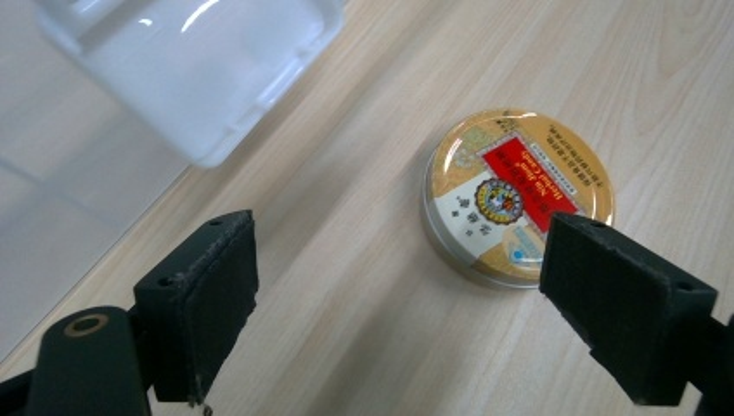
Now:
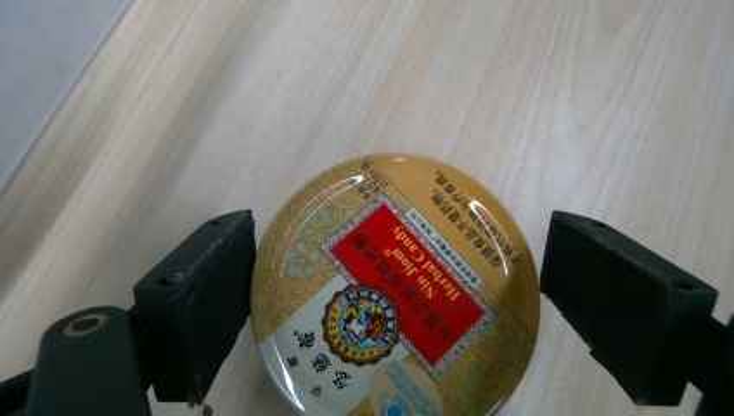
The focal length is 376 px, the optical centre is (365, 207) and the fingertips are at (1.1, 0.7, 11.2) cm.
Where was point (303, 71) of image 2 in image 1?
[451, 65]
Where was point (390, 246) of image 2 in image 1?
[519, 161]
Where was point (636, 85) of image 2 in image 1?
[682, 112]
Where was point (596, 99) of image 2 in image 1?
[652, 116]
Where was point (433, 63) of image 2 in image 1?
[538, 75]
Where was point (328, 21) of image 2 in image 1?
[469, 37]
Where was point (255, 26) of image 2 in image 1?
[420, 33]
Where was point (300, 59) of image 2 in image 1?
[449, 58]
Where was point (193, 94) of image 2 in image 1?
[375, 67]
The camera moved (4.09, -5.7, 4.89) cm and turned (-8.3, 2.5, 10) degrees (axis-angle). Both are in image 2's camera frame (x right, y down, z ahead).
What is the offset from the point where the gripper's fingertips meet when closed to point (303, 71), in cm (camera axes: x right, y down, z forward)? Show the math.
Match in image 1: (451, 65)
Lens distortion: small
Corrected for the turn = (451, 65) rotated by (8.3, -2.5, -10) degrees = (407, -12)
Disparity in x = 407 − 303 = 104 px
Pixels from centre = 407 − 365 = 42 px
Depth = (focal length × move right − pixels from centre × move ahead) / disparity = (376 × 4.09 − 42 × 4.89) / 104 = (1537.84 − 205.38) / 104 = 1332.46 / 104 = 12.8 cm
Right of the camera = (x − centre x) × depth / focal length = (303 − 365) × 12.8 / 376 = -2.1 cm
Down from the camera = (y − centre y) × depth / focal length = (71 − 207) × 12.8 / 376 = -4.6 cm
Offset = (right, down, depth) − fingertips = (-2.1, -4.6, 12.8) − (1.1, 0.7, 11.2) = (-3.2, -5.3, 1.6) cm
Is that point where the fingertips would close? no
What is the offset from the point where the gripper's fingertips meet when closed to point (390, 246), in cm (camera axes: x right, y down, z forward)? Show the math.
Match in image 1: (519, 161)
Lens distortion: small
Corrected for the turn = (519, 161) rotated by (8.3, -2.5, -10) degrees = (490, 80)
Disparity in y = 80 − 246 = -166 px
Pixels from centre = 80 − 207 = -127 px
Depth = (focal length × move down − pixels from centre × move ahead) / disparity = (376 × (-5.7) − (-127) × 4.89) / (-166) = (-2143.2 − (-621.03)) / (-166) = -1522.17 / (-166) = 9.2 cm
Right of the camera = (x − centre x) × depth / focal length = (390 − 365) × 9.2 / 376 = 0.6 cm
Down from the camera = (y − centre y) × depth / focal length = (246 − 207) × 9.2 / 376 = 1.0 cm
Offset = (right, down, depth) − fingertips = (0.6, 1.0, 9.2) − (1.1, 0.7, 11.2) = (-0.5, 0.3, -2.0) cm
Is that point where the fingertips would close? yes
